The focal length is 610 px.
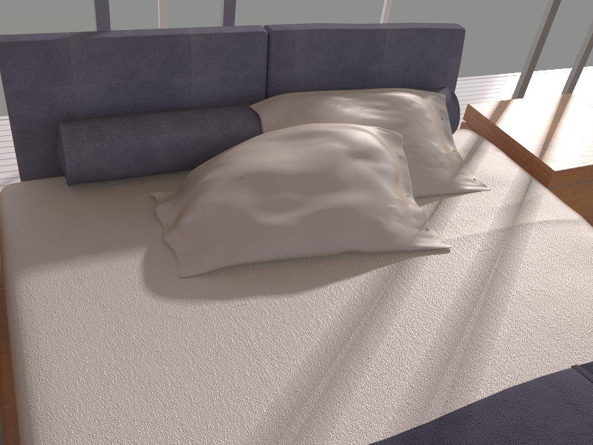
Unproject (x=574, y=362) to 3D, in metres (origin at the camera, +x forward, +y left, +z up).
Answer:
(1.55, -0.71, -0.36)

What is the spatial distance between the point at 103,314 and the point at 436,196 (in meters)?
1.17

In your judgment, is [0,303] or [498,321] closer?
[498,321]

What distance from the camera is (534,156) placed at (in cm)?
241

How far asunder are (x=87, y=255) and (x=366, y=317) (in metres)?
0.77

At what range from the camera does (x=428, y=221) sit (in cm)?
196

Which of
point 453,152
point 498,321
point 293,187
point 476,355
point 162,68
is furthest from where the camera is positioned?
point 453,152

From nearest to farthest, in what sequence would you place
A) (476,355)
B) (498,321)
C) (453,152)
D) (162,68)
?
(476,355)
(498,321)
(162,68)
(453,152)

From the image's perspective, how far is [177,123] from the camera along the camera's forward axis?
190 centimetres

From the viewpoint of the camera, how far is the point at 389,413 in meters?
1.36

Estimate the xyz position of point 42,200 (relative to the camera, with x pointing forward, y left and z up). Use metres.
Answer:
(1.80, 0.76, 0.07)

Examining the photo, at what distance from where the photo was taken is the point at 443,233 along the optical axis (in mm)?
1920

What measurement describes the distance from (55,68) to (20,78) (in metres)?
0.10

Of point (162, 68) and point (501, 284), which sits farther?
point (162, 68)

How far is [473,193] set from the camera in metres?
2.13

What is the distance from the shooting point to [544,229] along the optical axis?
2009 millimetres

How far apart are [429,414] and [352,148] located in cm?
83

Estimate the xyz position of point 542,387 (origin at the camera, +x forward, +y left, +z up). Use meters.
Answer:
(1.46, -0.59, -0.40)

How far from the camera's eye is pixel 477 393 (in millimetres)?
1435

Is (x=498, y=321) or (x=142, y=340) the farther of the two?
(x=498, y=321)

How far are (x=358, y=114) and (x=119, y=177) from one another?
0.81 meters

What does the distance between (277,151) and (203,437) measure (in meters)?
0.88

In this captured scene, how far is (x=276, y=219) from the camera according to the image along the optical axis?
1.69 metres
